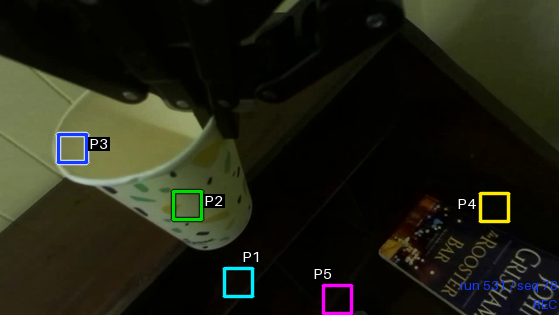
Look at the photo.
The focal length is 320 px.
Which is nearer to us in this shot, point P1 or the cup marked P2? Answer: cup marked P2
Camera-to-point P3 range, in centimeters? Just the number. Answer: 17.1
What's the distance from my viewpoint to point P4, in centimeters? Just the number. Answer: 37.4
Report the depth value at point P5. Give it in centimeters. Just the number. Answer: 41.2
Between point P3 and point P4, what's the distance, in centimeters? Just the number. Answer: 42.0
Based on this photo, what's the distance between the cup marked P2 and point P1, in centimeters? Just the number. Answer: 20.0
